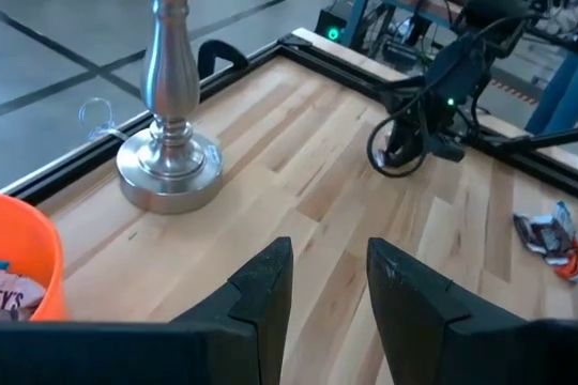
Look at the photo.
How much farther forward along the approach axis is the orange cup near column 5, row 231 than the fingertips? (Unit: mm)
147 mm ahead.

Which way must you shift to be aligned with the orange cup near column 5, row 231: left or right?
Pretty sure it's left.

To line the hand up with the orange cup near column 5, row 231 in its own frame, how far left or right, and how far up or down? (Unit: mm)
Move 244 mm left and 64 mm down.

